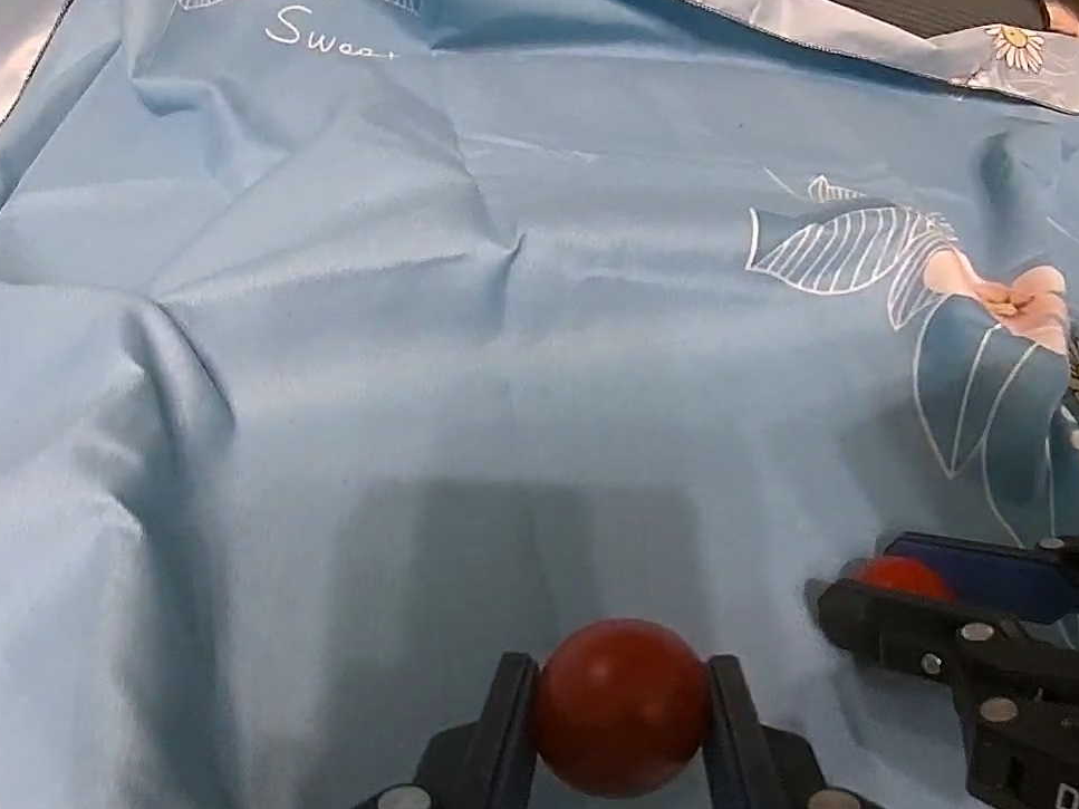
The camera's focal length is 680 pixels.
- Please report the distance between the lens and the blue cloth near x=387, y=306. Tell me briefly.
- It's 0.182 meters away.
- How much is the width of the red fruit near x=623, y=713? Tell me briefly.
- Around 0.028 meters across.
